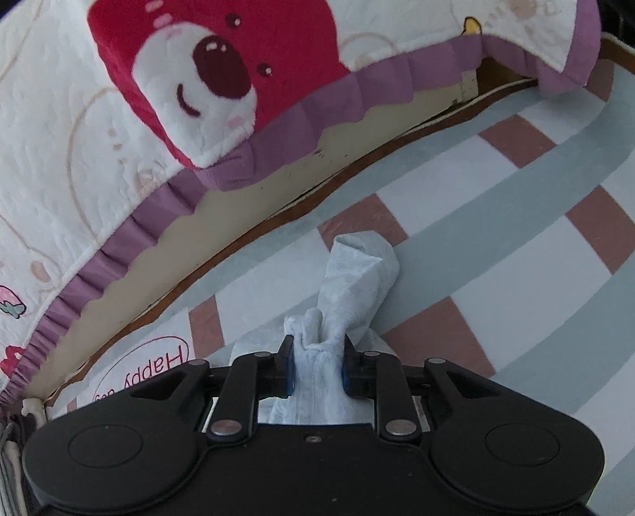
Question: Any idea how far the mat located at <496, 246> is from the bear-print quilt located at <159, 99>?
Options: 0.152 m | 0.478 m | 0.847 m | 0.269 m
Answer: 0.269 m

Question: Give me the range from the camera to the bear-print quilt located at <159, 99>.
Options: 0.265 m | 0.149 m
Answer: 0.149 m

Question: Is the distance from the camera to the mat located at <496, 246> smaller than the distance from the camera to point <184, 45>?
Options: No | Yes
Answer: No

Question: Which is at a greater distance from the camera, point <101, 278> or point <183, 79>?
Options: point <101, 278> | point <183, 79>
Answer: point <101, 278>

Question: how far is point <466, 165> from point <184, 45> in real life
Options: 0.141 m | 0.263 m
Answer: 0.263 m

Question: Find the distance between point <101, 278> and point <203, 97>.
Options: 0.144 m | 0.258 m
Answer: 0.258 m

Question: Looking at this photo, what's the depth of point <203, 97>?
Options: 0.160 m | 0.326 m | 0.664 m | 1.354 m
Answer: 0.160 m

